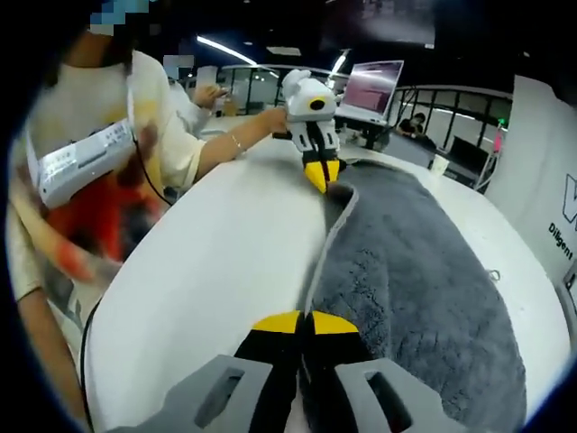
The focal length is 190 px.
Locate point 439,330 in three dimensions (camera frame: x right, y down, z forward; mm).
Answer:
(134, 100, 124)

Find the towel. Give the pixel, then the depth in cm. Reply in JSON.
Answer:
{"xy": [424, 289], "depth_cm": 16.6}

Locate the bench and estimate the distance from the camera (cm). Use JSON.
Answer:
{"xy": [207, 271], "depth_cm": 15.9}

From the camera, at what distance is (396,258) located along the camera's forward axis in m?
0.20

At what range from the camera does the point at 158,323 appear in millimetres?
107

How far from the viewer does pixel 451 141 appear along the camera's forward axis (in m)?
2.79

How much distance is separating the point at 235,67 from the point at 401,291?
6150 mm

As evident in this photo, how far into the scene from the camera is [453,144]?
2.56 m

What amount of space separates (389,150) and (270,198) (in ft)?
9.63

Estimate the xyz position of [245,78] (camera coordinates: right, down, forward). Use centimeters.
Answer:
(-149.0, -412.3, 405.7)

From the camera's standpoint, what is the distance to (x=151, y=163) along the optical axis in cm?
25.8

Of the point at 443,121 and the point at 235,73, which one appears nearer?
the point at 443,121

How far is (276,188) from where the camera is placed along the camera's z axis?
303 millimetres

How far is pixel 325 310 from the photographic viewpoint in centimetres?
13.7

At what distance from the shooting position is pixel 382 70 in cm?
46.2

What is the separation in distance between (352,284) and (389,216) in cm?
15.8

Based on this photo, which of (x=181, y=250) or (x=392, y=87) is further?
(x=392, y=87)

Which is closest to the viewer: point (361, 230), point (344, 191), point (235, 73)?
point (361, 230)

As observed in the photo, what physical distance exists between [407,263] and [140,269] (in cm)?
29.3
